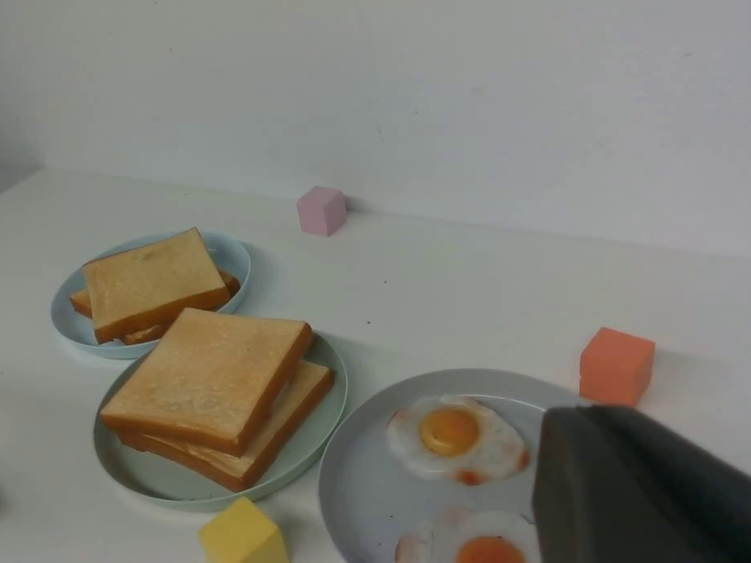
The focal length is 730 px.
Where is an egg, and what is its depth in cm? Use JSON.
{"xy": [452, 440], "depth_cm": 46.8}
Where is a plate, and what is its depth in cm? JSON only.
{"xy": [146, 475], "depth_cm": 50.5}
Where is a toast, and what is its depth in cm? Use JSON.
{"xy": [197, 395], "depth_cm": 50.1}
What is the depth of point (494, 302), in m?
0.59
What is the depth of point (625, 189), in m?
0.60
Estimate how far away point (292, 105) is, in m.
0.71
